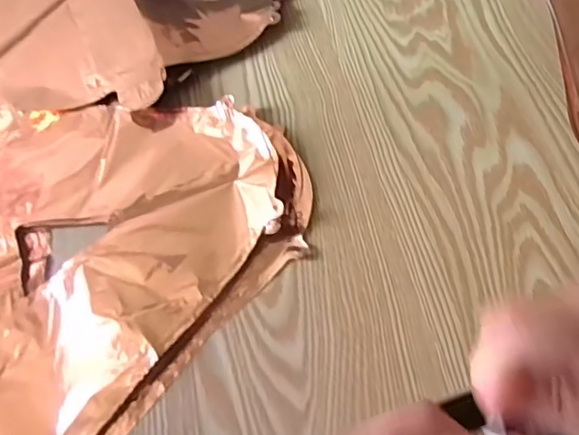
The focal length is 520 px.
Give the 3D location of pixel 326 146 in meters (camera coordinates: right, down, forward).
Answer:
(0.032, -0.061, 0.443)

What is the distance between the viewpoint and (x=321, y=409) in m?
0.36

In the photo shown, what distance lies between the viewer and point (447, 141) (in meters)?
0.42

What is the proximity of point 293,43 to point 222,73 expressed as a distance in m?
0.07

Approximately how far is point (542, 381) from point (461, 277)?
191 mm

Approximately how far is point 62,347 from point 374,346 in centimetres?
21.1

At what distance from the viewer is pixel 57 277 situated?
44.1cm

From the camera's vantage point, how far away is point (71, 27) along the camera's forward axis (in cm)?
55.8

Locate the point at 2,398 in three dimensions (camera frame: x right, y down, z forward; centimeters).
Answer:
(-17.8, 11.2, 40.8)

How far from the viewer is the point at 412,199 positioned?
40.4 centimetres

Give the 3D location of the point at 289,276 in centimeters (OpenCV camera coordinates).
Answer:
(0.3, 4.2, 40.1)

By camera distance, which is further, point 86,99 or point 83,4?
point 83,4

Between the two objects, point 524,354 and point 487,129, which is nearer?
point 524,354

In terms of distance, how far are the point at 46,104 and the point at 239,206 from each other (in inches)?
8.58

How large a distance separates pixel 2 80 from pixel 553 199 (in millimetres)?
506

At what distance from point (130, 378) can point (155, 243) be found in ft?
0.30

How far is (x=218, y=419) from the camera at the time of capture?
1.214ft

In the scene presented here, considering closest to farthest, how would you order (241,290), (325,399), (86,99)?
(325,399), (241,290), (86,99)

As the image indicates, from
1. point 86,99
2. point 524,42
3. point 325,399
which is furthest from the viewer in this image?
point 86,99

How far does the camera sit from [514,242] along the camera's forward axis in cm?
36.9

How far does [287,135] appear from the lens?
1.498 feet

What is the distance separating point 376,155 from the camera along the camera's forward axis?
1.406 ft

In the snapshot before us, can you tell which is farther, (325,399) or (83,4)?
(83,4)
